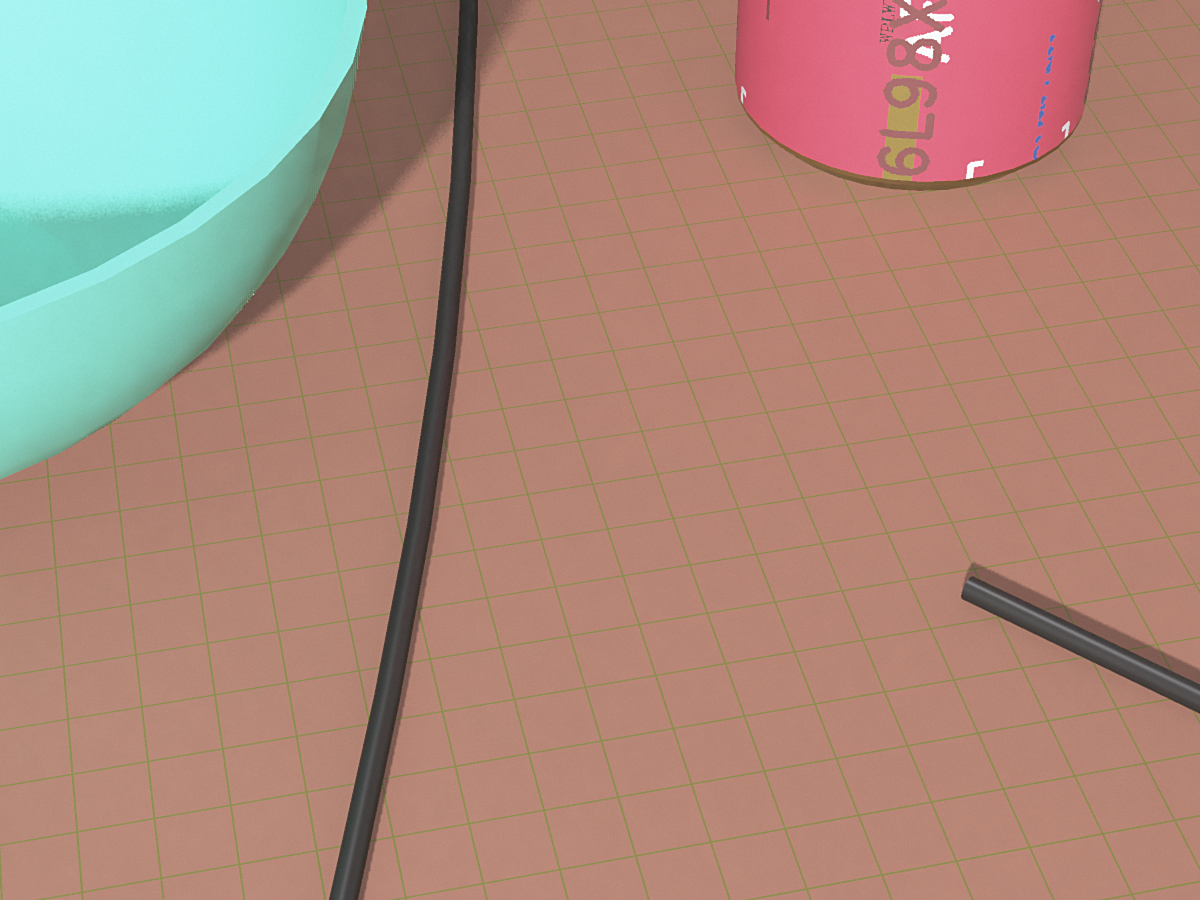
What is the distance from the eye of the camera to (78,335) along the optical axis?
1.046 feet

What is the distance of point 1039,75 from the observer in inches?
16.55

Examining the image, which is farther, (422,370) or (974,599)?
(422,370)

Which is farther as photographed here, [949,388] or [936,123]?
[936,123]

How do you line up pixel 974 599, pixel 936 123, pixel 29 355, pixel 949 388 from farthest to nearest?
pixel 936 123
pixel 949 388
pixel 974 599
pixel 29 355

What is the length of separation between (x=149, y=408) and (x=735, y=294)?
101 mm

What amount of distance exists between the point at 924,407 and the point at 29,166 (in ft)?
0.546

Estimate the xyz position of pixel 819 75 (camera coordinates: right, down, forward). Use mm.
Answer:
(39, -66, 422)

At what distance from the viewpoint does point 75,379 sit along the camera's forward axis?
12.86 inches

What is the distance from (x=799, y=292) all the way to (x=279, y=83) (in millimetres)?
95

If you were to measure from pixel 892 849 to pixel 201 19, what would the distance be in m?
0.195

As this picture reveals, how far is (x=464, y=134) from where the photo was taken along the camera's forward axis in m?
0.442

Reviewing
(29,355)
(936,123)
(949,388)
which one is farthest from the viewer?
(936,123)

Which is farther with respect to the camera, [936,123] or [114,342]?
[936,123]

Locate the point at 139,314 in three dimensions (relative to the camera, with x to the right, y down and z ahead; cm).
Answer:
(-6.2, -1.8, 32.5)

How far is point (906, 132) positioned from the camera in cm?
42.2

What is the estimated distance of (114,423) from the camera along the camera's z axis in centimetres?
38.8

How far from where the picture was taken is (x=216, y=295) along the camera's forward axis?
340 millimetres

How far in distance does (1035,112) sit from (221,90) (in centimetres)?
14.3

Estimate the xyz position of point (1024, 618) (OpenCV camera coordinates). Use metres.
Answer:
(0.062, 0.025, 0.351)

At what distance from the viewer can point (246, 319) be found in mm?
408

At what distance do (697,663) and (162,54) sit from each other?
157 millimetres

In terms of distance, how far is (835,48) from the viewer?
416 millimetres
